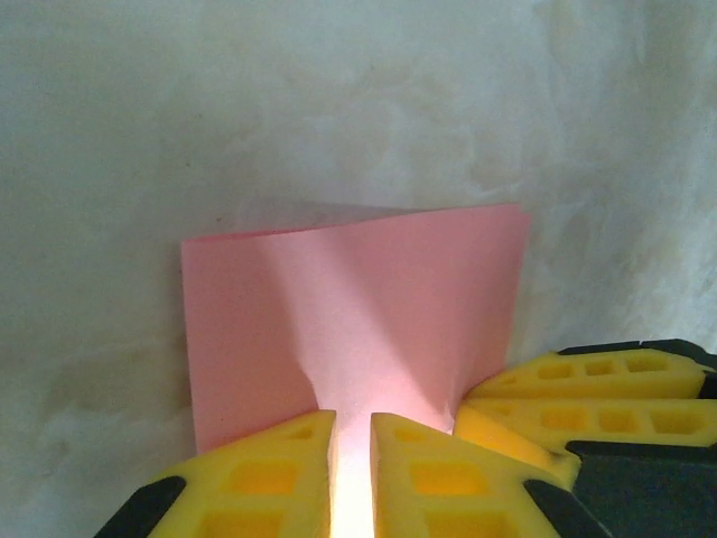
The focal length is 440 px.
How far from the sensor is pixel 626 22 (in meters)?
0.132

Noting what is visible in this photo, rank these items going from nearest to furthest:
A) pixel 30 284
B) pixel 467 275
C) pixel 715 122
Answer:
pixel 30 284
pixel 467 275
pixel 715 122

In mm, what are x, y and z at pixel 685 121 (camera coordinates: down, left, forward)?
(-61, -135, 176)

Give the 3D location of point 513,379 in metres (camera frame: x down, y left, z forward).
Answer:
(0.033, -0.050, 0.136)

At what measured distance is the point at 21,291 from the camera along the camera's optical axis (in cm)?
6.1

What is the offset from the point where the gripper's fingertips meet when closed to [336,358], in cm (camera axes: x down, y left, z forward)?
(-1.5, 0.4, 0.4)

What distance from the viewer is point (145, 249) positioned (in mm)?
69

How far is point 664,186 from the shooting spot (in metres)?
0.181

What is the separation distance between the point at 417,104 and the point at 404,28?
0.048ft

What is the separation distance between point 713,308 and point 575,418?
0.777 feet

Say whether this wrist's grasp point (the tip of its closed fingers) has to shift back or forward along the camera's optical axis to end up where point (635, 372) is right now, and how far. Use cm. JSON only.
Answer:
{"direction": "forward", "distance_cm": 2.9}

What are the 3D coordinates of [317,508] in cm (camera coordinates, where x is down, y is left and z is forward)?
(3.2, 0.5, 6.0)

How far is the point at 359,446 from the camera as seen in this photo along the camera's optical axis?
0.111 m

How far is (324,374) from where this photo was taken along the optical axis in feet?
0.319

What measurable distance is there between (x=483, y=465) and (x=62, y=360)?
0.067 meters

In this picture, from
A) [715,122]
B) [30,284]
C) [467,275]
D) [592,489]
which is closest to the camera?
[30,284]

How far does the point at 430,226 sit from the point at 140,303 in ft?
0.213

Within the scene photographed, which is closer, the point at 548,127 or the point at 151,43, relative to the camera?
the point at 151,43

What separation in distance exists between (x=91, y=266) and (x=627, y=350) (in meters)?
0.147

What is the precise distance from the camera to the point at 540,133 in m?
0.121

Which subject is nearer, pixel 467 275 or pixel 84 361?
pixel 84 361

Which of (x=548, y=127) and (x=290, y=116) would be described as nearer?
(x=290, y=116)

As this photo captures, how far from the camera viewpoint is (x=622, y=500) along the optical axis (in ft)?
0.303

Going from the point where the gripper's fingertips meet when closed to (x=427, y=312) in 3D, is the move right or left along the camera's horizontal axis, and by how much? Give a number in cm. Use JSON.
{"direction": "right", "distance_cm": 1.9}

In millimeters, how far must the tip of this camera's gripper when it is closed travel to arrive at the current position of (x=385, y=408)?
21

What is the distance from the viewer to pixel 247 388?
0.281ft
